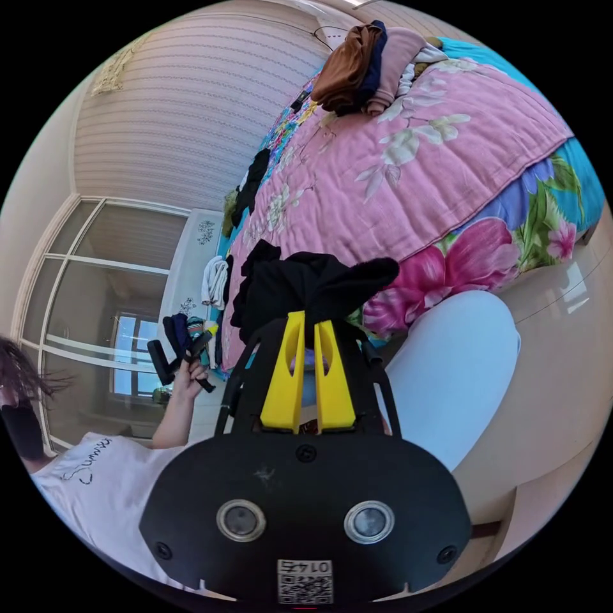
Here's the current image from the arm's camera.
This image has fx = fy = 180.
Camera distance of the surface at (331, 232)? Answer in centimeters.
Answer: About 31.9 centimeters from the camera.
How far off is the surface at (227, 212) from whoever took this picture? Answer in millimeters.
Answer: It's about 1475 millimeters away.
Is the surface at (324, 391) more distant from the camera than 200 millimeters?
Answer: Nope.
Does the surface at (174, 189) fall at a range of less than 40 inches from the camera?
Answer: Nope.
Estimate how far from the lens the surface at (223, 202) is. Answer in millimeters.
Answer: It's 1977 millimeters away.
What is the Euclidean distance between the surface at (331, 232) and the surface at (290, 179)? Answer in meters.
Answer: That's roughly 0.407 meters.
